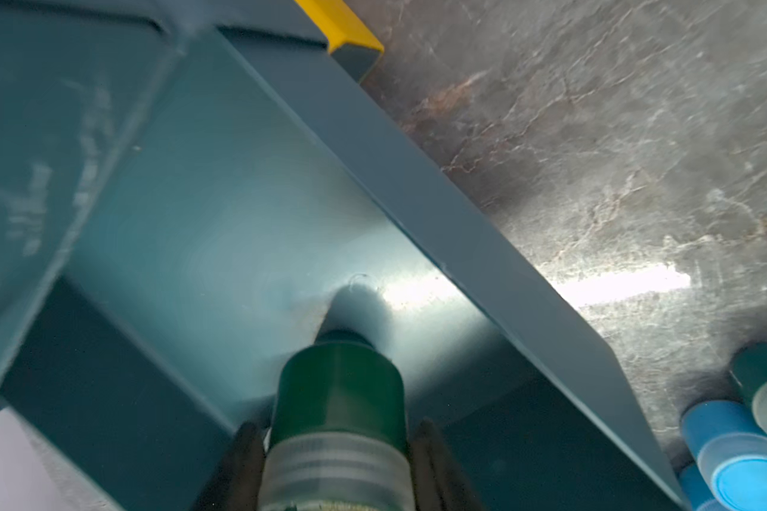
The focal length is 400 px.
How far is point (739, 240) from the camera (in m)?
0.177
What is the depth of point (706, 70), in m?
0.164
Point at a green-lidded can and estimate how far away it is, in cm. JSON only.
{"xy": [337, 501], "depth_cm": 6.9}
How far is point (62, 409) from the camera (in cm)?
17.5
